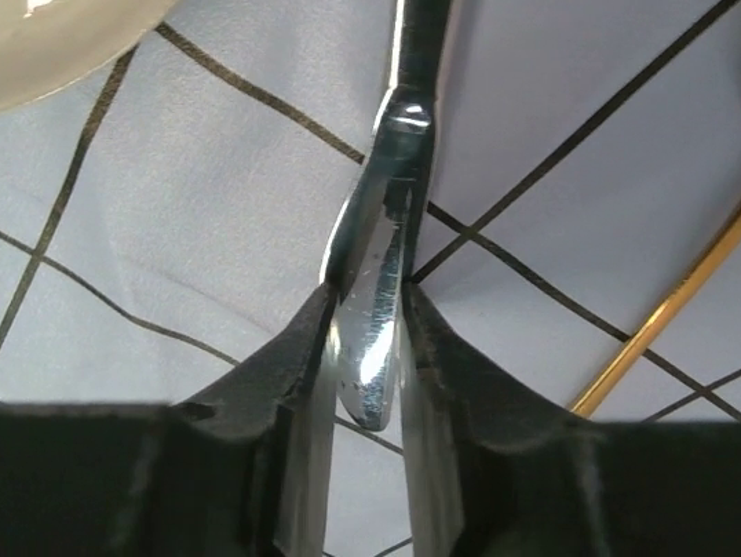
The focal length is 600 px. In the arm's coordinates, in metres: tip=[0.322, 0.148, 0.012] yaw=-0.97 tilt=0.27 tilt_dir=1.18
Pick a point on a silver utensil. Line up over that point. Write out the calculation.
Silver utensil: at (368, 261)
Going straight down, the gripper lands at: (369, 293)
Offset right in the image: about 0.000 m
Offset up in the image: about 0.012 m
Image right, in the arm's axes = (cos(yaw), sin(yaw)) = (cos(-0.97), sin(-0.97)) = (0.565, -0.825)
Image up, in the arm's axes = (-sin(yaw), cos(yaw)) = (0.825, 0.565)
Move = offset right * image right + offset up * image up = 0.000 * (0.565, -0.825) + 0.012 * (0.825, 0.565) = (0.010, 0.007) m
New position = tip + move = (0.322, 0.148) + (0.010, 0.007) = (0.332, 0.155) m
Distance to move = sqrt(0.010^2 + 0.007^2) = 0.012 m
Lined up to begin with (within 0.02 m)? 0.012 < 0.02, so yes
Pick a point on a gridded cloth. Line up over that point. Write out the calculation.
Gridded cloth: at (55, 250)
Going straight down, the gripper lands at: (369, 293)
Offset right in the image: about -0.086 m
Offset up in the image: about 0.002 m
Image right, in the arm's axes = (cos(yaw), sin(yaw)) = (cos(-0.97), sin(-0.97)) = (0.565, -0.825)
Image up, in the arm's axes = (-sin(yaw), cos(yaw)) = (0.825, 0.565)
Move = offset right * image right + offset up * image up = -0.086 * (0.565, -0.825) + 0.002 * (0.825, 0.565) = (-0.047, 0.072) m
New position = tip + move = (0.322, 0.148) + (-0.047, 0.072) = (0.275, 0.220) m
Distance to move = sqrt((-0.047)^2 + 0.072^2) = 0.086 m
Lined up to begin with (within 0.02 m)? 0.086 >= 0.02, so no
